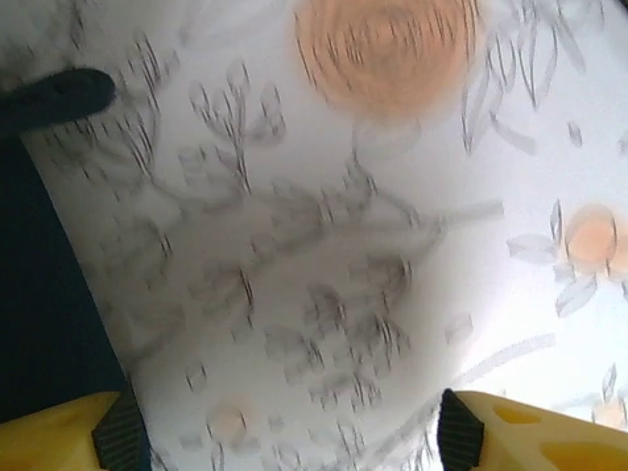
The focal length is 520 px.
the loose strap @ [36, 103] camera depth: 9.6 cm
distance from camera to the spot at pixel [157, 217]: 11.5 cm
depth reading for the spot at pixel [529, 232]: 11.8 cm
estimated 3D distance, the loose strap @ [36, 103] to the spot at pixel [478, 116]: 9.2 cm
